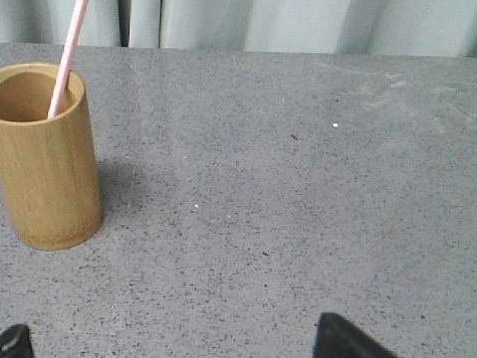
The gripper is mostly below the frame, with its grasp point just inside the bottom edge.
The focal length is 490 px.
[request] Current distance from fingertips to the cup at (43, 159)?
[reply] Approx. 25.3cm
